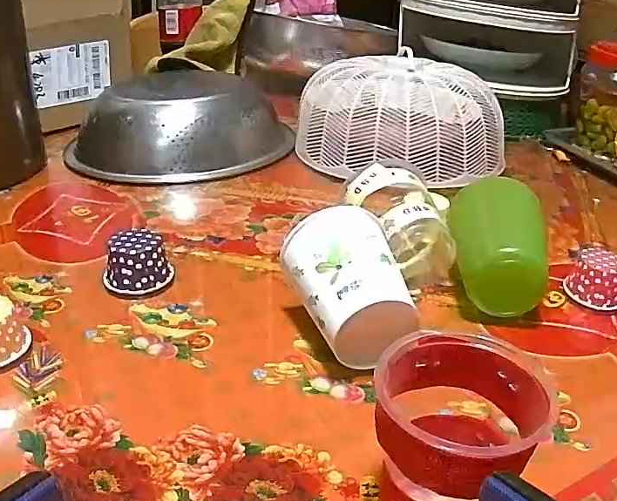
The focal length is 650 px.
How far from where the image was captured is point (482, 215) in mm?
425

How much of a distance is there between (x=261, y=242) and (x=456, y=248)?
6.23 inches

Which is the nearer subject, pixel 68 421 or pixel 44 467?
pixel 44 467

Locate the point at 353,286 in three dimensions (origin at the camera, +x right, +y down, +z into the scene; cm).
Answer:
(2.4, 1.9, 34.9)

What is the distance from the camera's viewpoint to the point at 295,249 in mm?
389

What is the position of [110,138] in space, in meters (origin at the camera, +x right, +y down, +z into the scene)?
(-0.200, -0.118, 0.636)

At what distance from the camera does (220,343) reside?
391mm

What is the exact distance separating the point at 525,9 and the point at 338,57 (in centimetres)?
27.3

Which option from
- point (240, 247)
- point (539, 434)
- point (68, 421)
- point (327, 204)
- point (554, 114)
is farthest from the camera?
point (554, 114)

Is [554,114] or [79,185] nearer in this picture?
[79,185]

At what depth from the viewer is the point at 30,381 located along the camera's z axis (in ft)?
1.15

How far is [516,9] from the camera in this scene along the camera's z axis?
2.320 ft

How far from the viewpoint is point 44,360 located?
369 mm

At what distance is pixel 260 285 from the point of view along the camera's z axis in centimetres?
45.5

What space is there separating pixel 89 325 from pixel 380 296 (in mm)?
192

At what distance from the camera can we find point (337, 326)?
342 mm

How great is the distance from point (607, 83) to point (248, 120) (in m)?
0.41

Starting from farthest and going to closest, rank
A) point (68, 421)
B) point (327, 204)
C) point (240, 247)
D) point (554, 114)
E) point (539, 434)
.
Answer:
point (554, 114), point (327, 204), point (240, 247), point (68, 421), point (539, 434)

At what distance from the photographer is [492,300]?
1.339ft

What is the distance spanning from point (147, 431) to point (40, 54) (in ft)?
1.86

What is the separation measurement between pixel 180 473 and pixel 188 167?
37.9 cm

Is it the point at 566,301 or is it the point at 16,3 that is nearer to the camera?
the point at 566,301

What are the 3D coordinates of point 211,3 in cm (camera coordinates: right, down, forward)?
(-13.2, -35.4, 86.8)
